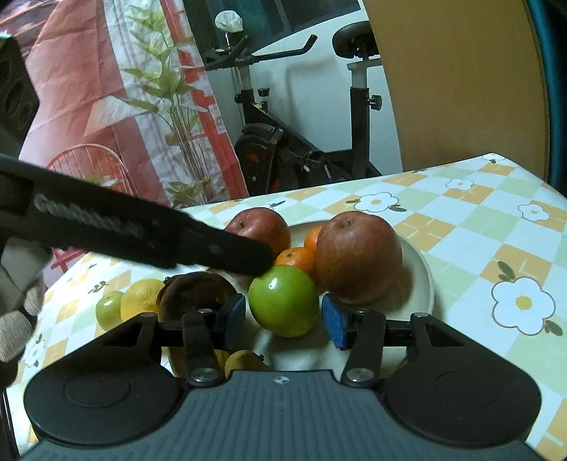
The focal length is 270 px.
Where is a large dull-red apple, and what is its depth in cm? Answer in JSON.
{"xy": [358, 255], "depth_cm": 15.3}
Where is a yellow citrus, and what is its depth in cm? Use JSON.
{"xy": [141, 301], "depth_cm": 18.9}
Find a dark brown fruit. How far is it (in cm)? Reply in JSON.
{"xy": [198, 294], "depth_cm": 14.8}
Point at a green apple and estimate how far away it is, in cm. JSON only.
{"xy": [283, 301], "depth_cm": 13.6}
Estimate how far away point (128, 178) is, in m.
0.903
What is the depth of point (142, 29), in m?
0.756
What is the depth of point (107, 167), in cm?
83.1
